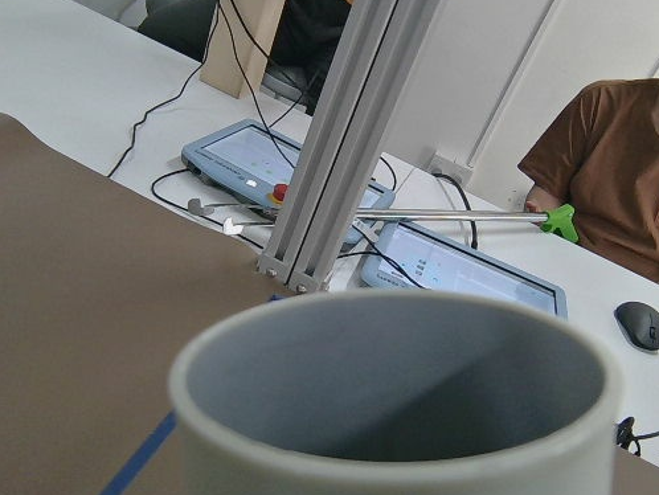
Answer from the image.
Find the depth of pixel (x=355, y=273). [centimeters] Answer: about 82.6 cm
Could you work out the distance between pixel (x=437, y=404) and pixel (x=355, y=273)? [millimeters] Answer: about 673 mm
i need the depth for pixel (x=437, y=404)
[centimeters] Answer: about 15.3 cm
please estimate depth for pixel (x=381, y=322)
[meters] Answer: about 0.153 m
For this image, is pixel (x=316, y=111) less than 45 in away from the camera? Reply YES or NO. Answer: YES
